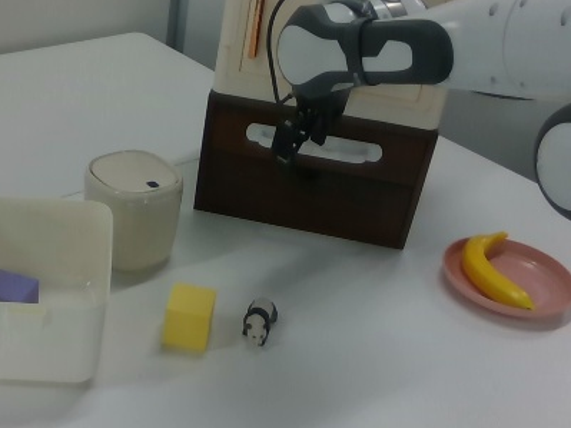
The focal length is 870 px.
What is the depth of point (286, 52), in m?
0.969
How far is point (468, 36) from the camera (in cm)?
78.4
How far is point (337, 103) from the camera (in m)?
1.153
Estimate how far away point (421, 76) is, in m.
0.823
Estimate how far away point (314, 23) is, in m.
0.936
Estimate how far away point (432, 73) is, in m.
0.812
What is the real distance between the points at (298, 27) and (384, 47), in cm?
13.2
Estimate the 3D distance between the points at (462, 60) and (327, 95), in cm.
34.9
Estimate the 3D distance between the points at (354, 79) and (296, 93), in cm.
26.6
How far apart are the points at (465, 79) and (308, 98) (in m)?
0.359
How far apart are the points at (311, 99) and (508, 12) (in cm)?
40.8
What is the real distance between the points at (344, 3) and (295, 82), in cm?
10.1
